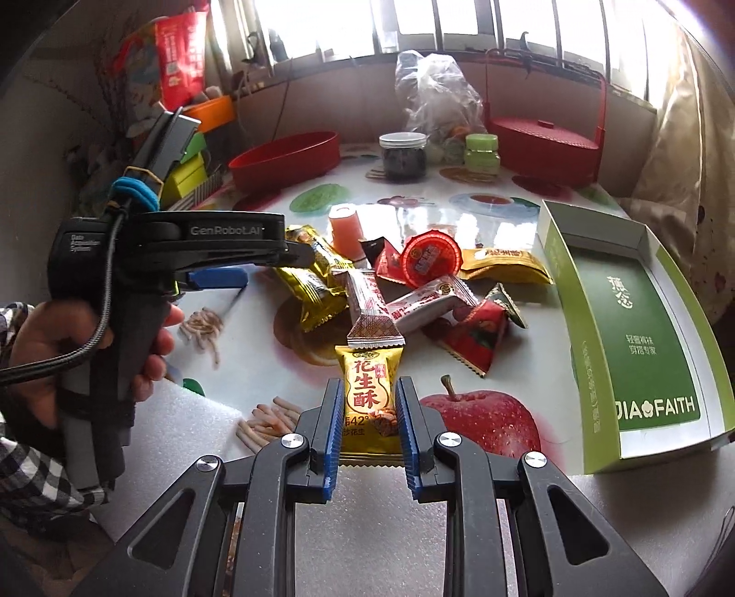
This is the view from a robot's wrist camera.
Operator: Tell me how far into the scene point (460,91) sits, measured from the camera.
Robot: Approximately 35.2 centimetres
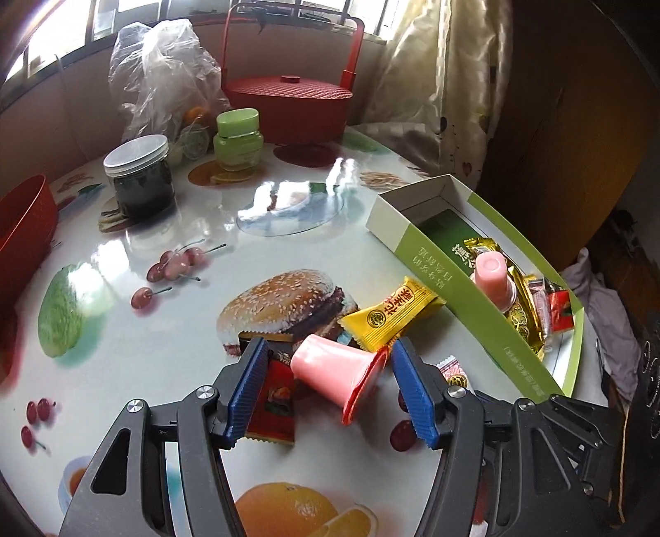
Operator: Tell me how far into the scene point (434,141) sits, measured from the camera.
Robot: Approximately 53.8 centimetres
